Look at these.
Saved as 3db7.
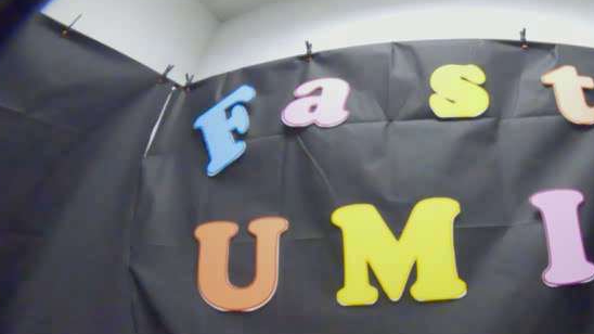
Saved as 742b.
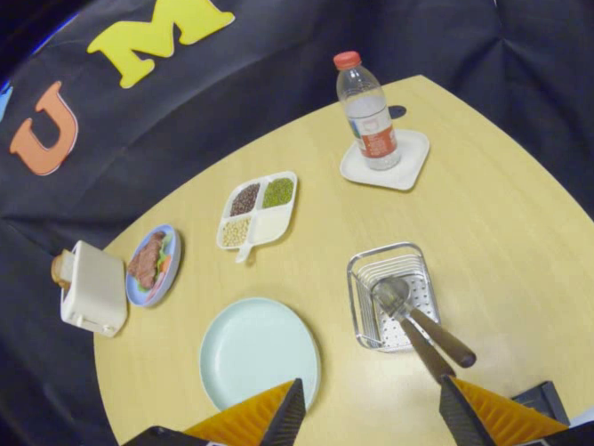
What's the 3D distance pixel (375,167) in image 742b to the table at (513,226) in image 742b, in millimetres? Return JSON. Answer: {"answer_mm": 234}
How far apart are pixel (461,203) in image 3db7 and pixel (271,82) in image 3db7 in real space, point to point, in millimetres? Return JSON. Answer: {"answer_mm": 918}
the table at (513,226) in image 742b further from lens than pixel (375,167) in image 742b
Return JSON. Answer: {"answer": false}
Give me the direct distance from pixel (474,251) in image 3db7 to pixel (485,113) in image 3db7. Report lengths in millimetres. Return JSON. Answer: {"answer_mm": 529}
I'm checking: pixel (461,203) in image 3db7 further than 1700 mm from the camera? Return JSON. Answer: {"answer": false}
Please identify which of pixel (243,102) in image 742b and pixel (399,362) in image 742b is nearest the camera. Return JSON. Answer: {"answer": "pixel (399,362) in image 742b"}
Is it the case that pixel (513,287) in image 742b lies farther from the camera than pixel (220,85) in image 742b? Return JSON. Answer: {"answer": false}
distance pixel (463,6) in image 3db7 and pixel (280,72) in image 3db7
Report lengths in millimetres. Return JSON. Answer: {"answer_mm": 853}
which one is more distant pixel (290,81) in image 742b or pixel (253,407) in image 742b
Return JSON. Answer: {"answer": "pixel (290,81) in image 742b"}
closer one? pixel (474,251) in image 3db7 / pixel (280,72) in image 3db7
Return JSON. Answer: {"answer": "pixel (474,251) in image 3db7"}
